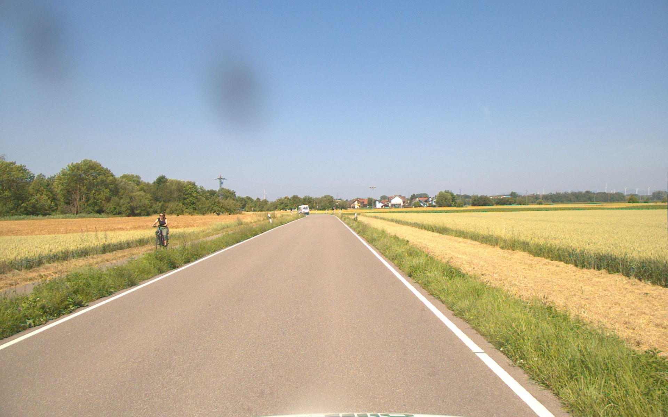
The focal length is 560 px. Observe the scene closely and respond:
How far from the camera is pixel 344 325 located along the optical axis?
7197 millimetres

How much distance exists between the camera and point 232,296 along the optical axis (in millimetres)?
9650

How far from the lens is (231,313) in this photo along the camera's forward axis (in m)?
8.11

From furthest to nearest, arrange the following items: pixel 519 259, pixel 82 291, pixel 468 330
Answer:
pixel 519 259, pixel 82 291, pixel 468 330

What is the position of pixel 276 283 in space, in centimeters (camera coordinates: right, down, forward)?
(-123, 147, 1105)

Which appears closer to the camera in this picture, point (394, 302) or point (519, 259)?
point (394, 302)

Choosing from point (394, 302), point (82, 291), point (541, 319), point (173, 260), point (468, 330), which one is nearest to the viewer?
point (541, 319)

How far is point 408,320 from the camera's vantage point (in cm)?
756

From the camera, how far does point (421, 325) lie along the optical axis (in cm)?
733

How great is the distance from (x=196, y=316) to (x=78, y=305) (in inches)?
103

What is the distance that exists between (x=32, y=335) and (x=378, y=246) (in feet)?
48.2

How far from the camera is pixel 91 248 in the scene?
22249 mm

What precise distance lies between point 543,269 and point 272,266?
337 inches

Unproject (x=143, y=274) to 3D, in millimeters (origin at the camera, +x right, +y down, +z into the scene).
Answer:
(-4537, 1525, 13005)

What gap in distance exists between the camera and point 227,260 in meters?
16.6

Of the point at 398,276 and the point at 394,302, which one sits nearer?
the point at 394,302

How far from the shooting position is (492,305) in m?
7.51

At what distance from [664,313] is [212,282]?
850 centimetres

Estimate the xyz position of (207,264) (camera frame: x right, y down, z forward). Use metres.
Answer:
(-3.71, 1.60, 15.75)

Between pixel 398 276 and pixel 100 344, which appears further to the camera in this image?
pixel 398 276

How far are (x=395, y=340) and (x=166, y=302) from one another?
15.4 ft

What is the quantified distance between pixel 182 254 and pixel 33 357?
1026cm

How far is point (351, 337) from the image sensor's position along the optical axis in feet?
21.7
